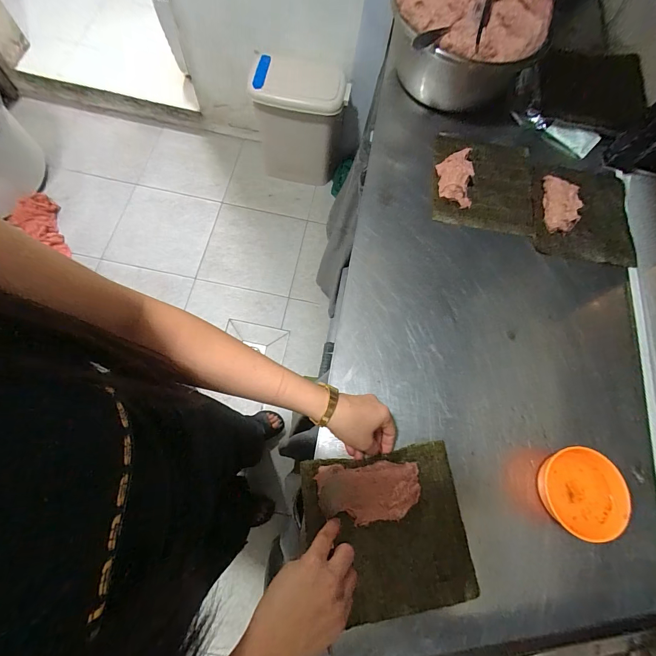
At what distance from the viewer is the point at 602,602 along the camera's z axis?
0.422 m

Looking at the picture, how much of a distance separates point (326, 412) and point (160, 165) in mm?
1624

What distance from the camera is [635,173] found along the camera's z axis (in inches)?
26.27

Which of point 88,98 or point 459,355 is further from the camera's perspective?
point 88,98

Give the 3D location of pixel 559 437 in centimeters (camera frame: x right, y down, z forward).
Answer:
(33.1, 15.6, 47.7)

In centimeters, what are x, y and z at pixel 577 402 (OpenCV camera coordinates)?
(36.4, 10.9, 48.6)

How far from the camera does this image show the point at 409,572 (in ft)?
1.333

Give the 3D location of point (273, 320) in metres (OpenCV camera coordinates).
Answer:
(-0.219, -0.032, 1.348)

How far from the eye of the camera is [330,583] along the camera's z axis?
311 millimetres

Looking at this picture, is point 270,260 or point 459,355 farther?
point 270,260

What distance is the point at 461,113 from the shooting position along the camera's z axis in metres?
0.637

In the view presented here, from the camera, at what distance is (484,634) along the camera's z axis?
398 mm

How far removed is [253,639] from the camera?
0.282m

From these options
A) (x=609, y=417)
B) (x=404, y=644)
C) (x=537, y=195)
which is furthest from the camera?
(x=537, y=195)

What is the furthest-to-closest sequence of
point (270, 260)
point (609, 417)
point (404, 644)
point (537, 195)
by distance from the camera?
point (270, 260)
point (537, 195)
point (609, 417)
point (404, 644)

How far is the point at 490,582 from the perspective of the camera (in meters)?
0.416

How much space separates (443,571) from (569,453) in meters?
0.225

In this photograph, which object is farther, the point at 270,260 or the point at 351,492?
the point at 270,260

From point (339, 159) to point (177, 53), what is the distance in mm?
859

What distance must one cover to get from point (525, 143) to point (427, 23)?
28.9cm

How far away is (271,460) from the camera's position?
1174mm

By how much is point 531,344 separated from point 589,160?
1.402 ft

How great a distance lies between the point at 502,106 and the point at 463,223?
0.255 metres
